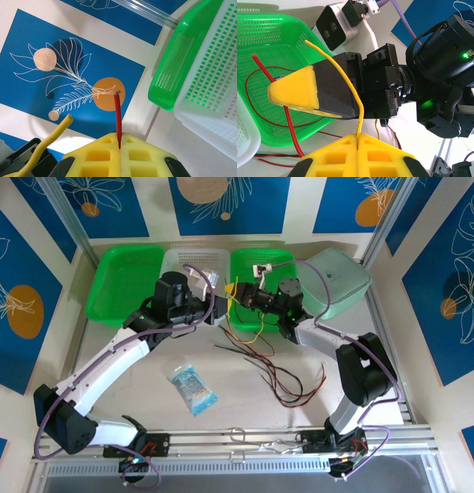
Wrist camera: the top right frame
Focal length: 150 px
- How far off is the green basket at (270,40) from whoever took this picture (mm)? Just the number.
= 472
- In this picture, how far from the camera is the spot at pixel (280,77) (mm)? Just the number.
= 429
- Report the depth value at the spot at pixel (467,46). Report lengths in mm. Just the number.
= 133
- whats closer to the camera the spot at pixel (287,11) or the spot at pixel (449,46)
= spot at pixel (449,46)
